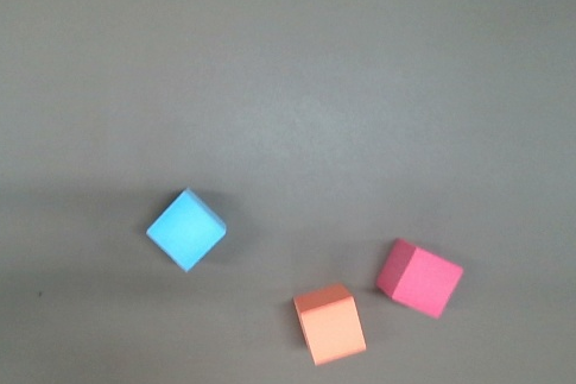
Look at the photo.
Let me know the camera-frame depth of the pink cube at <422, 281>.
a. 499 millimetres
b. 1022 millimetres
a
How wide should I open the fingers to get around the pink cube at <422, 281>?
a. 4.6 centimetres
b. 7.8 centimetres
b
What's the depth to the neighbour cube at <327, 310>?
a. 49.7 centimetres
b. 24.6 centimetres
a
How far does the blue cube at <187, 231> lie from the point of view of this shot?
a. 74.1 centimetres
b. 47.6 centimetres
b
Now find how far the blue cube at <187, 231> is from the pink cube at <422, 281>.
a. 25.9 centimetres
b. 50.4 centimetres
a
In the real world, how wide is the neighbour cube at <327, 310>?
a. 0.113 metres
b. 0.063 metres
b
